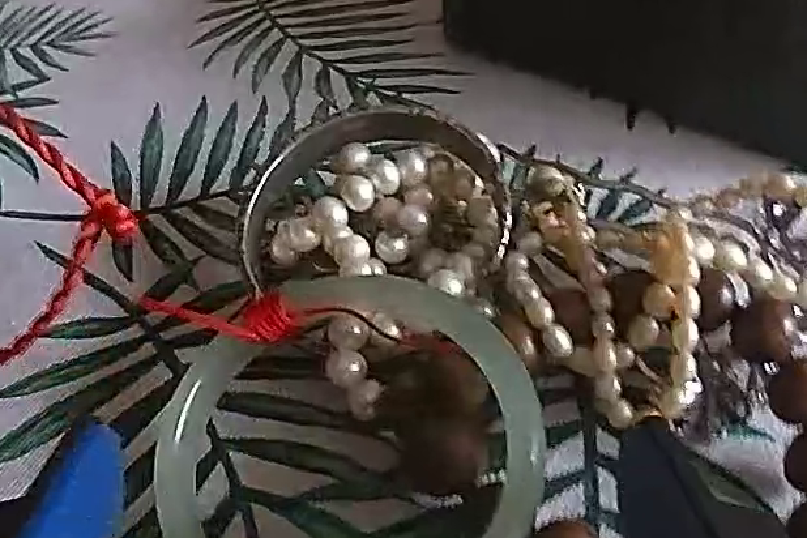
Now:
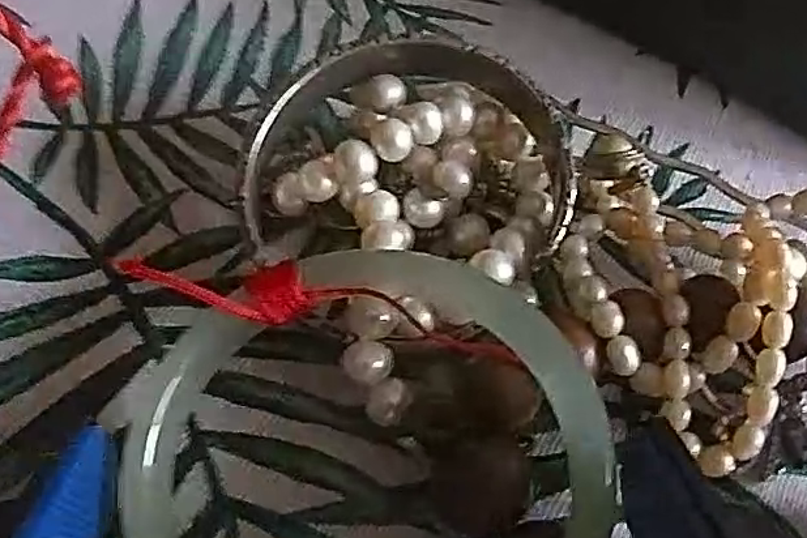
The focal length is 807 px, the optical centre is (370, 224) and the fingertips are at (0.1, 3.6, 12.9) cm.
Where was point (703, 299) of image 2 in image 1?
[625, 288]
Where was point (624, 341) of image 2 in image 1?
[556, 329]
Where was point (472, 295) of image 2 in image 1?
[430, 308]
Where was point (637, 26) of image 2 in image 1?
[586, 74]
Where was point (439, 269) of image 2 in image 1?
[400, 288]
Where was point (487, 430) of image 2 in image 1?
[444, 413]
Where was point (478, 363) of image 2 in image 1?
[431, 359]
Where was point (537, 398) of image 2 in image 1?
[482, 384]
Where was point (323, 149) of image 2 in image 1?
[307, 209]
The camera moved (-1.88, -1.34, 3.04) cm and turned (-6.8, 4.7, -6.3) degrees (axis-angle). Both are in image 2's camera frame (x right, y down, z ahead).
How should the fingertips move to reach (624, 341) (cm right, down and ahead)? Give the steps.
Match in image 1: (556, 329)
Lens distortion: small
Without the rotation = (556, 329) rotated by (6.8, -4.7, 6.3) degrees = (479, 248)
Shift in x = 479 - 624 = -145 px
Pixels from centre = 479 - 370 = 109 px
Depth = (focal length × move right - pixels from centre × move ahead) / shift = (807 × (-1.88) - 109 × 3.04) / (-145) = (-1517.16 - 331.36) / (-145) = -1848.52 / (-145) = 12.7 cm
Right of the camera ≈ 4.2 cm
Down from the camera ≈ 1.9 cm
Offset = (right, down, depth) - fingertips = (4.2, 1.9, 12.7) - (0.1, 3.6, 12.9) = (4.1, -1.7, -0.2) cm
Between the fingers? maybe
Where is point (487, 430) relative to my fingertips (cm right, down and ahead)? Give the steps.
Match in image 1: (444, 413)
Lens distortion: small
Without the rotation = (444, 413) rotated by (6.8, -4.7, 6.3) degrees = (361, 317)
Shift in x = 361 - 487 = -126 px
Pixels from centre = 361 - 370 = -9 px
Depth = (focal length × move right - pixels from centre × move ahead) / shift = (807 × (-1.88) - (-9) × 3.04) / (-126) = (-1517.16 - (-27.36)) / (-126) = -1489.8 / (-126) = 11.8 cm
Right of the camera = (x - centre x) × depth / focal length = (487 - 370) × 11.8 / 807 = 1.7 cm
Down from the camera = (y - centre y) × depth / focal length = (430 - 224) × 11.8 / 807 = 3.0 cm
Offset = (right, down, depth) - fingertips = (1.7, 3.0, 11.8) - (0.1, 3.6, 12.9) = (1.6, -0.6, -1.1) cm
Between the fingers? yes
